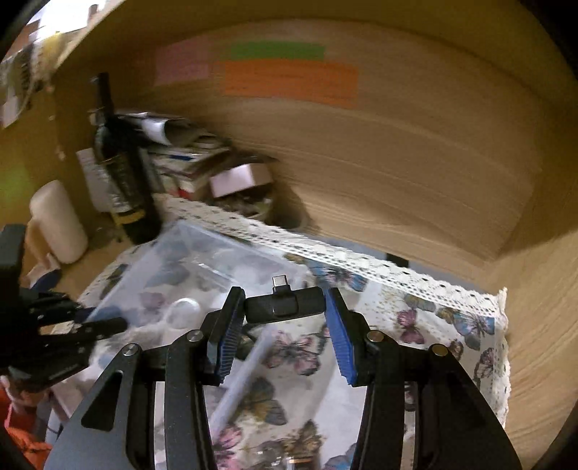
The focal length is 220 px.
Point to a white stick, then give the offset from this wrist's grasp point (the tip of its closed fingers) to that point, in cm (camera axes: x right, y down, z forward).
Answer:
[242,379], offset (-4.3, 10.5, 6.4)

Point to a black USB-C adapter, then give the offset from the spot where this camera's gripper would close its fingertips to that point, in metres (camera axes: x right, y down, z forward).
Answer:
[284,307], offset (-0.001, -0.003, -0.021)

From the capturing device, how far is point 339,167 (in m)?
0.31

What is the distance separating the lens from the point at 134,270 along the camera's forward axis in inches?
10.96

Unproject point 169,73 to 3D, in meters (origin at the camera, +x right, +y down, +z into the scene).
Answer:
(-0.217, -0.317, 0.297)

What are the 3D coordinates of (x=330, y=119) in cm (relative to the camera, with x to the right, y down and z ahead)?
(6.5, -16.6, 27.2)

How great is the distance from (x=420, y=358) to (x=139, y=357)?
0.10 meters

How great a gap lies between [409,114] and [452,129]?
0.209 ft

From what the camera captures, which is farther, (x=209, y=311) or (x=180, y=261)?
(x=180, y=261)

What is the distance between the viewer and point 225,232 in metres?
0.33

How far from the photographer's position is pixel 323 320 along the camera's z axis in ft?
0.82

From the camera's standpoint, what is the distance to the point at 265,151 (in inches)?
13.53

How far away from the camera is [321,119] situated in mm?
276

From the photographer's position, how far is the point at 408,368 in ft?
0.20

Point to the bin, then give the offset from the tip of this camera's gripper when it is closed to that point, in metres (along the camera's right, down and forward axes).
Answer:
[202,246], offset (-0.101, -0.029, 0.135)

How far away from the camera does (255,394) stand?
18.1cm

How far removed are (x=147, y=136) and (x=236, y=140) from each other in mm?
152

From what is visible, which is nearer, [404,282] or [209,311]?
[209,311]

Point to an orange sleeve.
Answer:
(21, 434)

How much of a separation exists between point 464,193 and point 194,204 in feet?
1.34

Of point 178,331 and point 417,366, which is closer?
point 417,366
